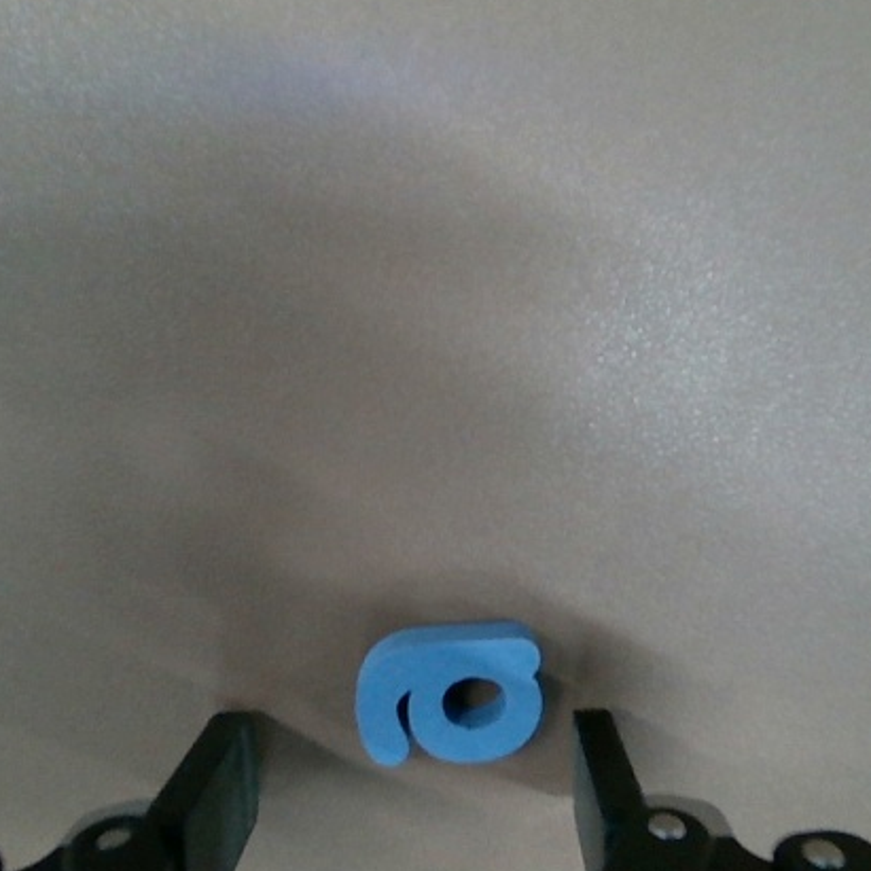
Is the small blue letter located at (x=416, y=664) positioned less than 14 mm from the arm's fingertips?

No.

